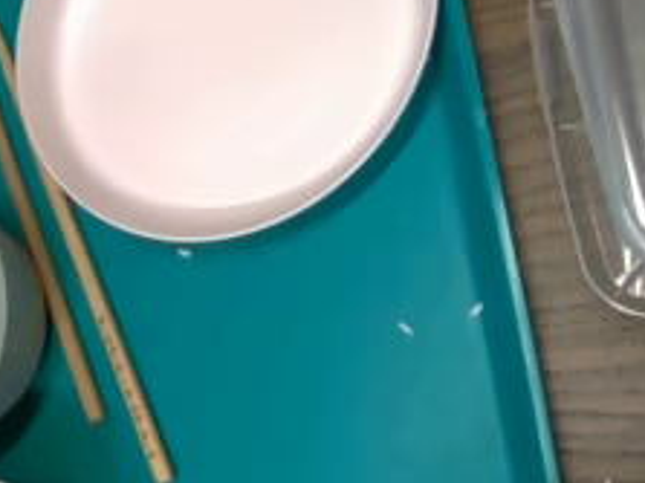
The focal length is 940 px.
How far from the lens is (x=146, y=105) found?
40.2 centimetres

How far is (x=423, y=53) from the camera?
0.36 meters

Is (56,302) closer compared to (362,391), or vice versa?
(362,391)

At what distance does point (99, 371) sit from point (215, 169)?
0.10m

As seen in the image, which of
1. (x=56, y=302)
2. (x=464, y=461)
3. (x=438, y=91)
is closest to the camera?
(x=464, y=461)

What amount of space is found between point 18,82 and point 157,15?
69 millimetres

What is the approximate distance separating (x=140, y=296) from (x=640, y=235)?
19.1 centimetres

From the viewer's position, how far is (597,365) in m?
0.34

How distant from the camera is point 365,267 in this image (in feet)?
1.20

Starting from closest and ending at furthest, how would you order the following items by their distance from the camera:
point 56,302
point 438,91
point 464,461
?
1. point 464,461
2. point 438,91
3. point 56,302

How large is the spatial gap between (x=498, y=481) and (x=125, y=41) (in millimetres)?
236

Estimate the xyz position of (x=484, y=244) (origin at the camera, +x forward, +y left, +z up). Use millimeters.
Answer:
(352, -56, -1)

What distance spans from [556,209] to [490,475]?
9.6 cm

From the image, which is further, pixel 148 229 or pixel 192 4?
pixel 192 4

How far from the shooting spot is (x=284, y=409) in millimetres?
366

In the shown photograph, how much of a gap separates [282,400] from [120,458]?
75 mm

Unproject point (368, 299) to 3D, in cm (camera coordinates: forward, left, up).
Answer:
(36.3, -1.6, -2.1)

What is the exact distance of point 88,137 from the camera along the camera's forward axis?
40.6 cm

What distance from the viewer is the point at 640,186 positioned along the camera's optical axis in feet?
1.11

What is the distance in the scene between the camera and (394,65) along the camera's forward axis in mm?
369

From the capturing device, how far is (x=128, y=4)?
0.41 meters

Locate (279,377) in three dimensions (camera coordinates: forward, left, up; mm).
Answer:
(369, 18, -52)

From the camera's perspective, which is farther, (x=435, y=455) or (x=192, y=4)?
(x=192, y=4)
